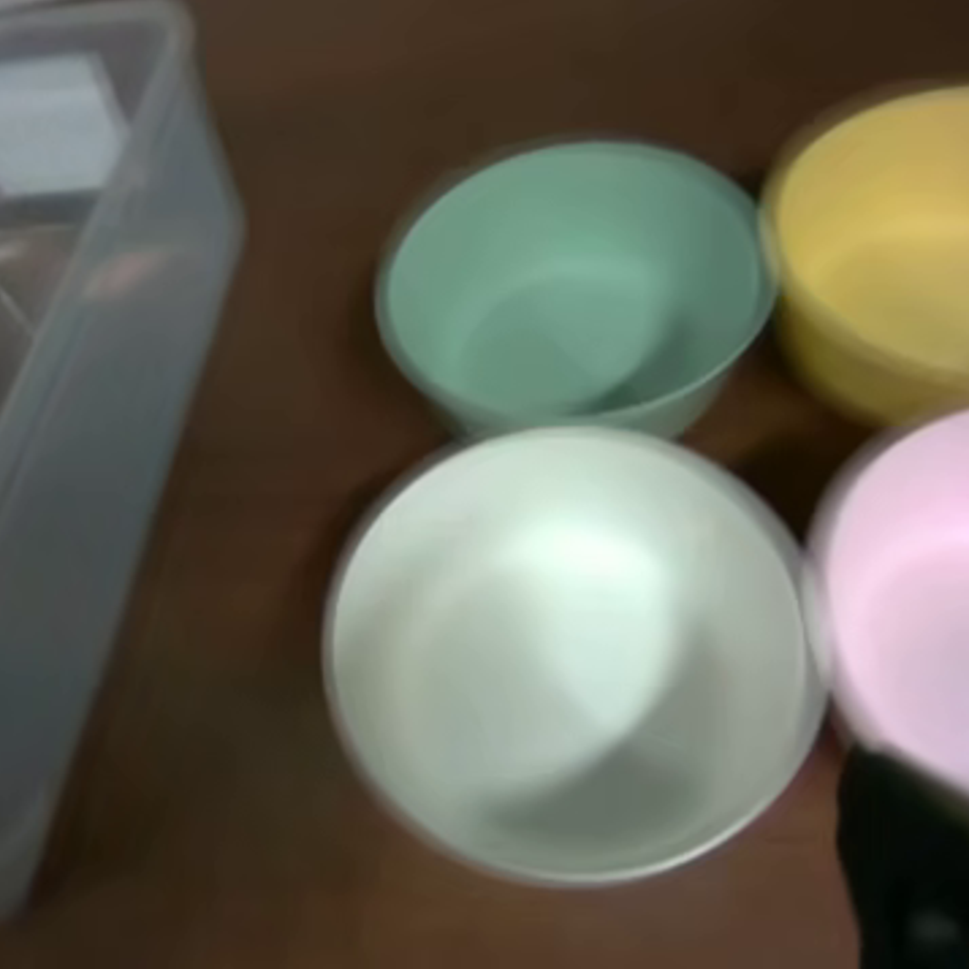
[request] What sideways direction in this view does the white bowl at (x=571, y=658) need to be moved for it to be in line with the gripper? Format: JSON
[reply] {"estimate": "left"}
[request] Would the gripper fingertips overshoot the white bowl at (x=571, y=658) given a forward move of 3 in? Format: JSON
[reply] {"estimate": false}
